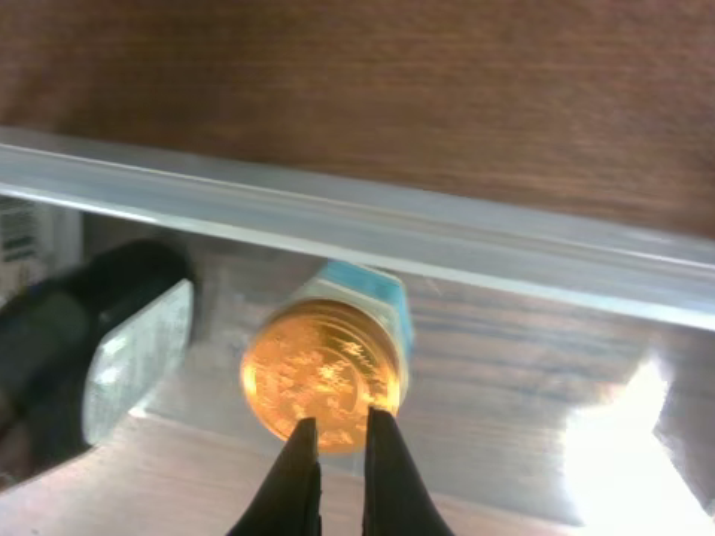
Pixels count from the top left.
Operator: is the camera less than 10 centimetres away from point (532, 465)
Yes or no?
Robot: No.
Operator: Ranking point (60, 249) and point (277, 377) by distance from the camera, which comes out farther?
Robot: Probably point (60, 249).
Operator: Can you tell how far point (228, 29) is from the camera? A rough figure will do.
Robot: Roughly 15 centimetres.
